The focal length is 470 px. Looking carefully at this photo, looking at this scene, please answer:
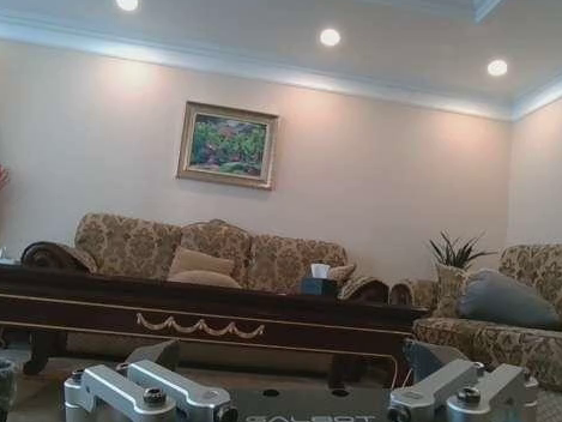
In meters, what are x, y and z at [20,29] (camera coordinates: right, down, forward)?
(-2.120, -1.480, 3.847)

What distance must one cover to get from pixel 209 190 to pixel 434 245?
1952mm

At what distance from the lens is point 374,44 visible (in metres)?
3.837

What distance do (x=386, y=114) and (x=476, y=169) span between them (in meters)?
0.976

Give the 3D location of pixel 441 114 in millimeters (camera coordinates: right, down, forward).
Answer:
(1472, -881, 4391)

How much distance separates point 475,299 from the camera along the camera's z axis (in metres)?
2.379

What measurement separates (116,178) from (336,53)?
208.6 cm

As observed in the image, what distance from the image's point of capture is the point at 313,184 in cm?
406.0

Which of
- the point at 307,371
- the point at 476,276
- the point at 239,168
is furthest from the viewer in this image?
the point at 239,168

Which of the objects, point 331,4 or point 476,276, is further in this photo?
point 331,4

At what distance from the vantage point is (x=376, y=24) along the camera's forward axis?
355.5cm

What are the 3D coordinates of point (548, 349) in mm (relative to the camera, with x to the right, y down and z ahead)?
(932, 483, 1613)

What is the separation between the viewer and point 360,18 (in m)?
3.506

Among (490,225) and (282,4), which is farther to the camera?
(490,225)

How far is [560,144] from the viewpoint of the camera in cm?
384.2

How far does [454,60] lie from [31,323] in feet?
12.006

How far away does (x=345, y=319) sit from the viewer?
1745 mm

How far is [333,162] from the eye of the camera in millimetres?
4124

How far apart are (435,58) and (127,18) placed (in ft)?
8.203

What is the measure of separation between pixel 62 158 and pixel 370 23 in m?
2.600

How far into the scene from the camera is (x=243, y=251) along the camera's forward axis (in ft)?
11.778

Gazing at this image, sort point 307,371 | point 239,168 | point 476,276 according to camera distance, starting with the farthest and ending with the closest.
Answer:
1. point 239,168
2. point 307,371
3. point 476,276
